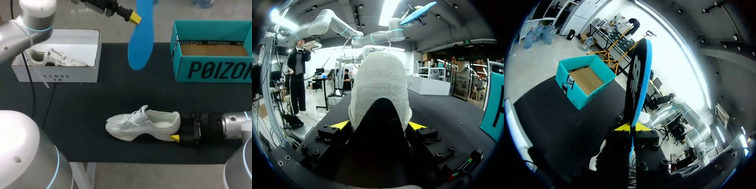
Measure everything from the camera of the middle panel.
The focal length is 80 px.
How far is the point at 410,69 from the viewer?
490.7 cm

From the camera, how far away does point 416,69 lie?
189.85 inches

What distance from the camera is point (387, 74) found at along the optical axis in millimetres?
82

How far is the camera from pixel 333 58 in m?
4.280

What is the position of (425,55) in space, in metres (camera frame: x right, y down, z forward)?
(2.803, -2.231, 4.020)

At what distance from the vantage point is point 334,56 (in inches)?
167.86

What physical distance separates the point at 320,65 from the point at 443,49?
7.278 metres

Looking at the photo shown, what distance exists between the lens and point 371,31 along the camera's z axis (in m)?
3.741

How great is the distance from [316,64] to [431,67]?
6817mm

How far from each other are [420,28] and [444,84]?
4144mm

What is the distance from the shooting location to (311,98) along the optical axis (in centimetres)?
237.5

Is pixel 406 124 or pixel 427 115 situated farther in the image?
pixel 427 115

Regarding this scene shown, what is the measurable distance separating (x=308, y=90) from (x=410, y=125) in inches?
204.50

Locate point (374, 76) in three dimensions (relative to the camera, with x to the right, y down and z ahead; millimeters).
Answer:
(-4, -17, 82)

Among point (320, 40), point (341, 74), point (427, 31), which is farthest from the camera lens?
point (320, 40)

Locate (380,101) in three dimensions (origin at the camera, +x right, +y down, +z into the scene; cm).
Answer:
(0.1, 0.8, 7.9)

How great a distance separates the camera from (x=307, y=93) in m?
2.979

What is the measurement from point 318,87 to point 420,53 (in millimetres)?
6368

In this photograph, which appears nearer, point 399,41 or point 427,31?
point 427,31

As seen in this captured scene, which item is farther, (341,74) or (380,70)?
(341,74)

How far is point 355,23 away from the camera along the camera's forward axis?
7.997ft

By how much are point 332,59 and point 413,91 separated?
5.249 meters

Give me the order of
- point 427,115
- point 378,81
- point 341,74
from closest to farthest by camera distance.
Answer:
point 378,81
point 427,115
point 341,74
